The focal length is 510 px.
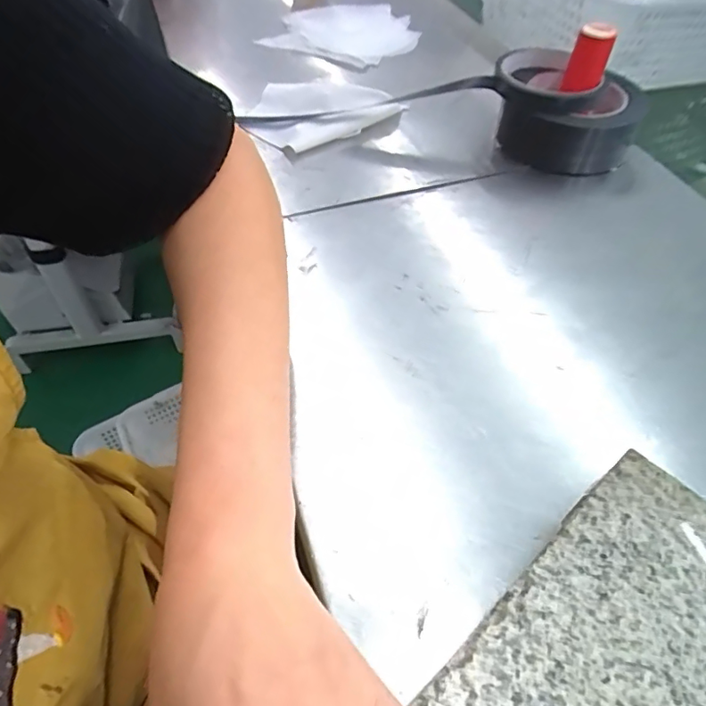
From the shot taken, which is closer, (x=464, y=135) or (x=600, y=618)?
(x=600, y=618)

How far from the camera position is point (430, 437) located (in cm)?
60.5

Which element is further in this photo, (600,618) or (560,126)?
(560,126)

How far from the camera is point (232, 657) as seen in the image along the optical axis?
152mm

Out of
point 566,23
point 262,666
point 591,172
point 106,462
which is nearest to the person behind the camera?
point 262,666

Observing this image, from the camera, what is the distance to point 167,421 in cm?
105.9

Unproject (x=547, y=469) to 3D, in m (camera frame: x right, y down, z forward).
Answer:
(0.213, 0.127, 0.555)

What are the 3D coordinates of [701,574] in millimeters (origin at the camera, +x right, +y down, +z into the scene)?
(154, 98, 225)

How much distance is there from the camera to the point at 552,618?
0.702 ft

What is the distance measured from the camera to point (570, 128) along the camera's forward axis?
0.434 metres

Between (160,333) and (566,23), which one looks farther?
(160,333)

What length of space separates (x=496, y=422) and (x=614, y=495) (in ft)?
1.055

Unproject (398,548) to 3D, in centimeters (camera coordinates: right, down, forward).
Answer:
(5.5, 23.3, 60.4)

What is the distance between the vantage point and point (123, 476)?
0.407m

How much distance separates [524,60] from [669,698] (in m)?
0.520

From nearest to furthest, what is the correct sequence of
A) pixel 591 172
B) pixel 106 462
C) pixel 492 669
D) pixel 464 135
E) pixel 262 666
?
1. pixel 262 666
2. pixel 492 669
3. pixel 106 462
4. pixel 591 172
5. pixel 464 135

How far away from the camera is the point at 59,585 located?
249mm

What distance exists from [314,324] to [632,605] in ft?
1.372

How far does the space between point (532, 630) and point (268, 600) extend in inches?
4.53

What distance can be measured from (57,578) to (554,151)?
477 mm

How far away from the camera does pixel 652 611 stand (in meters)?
0.216

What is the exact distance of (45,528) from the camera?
0.241 m

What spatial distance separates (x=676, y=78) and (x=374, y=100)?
0.415 meters
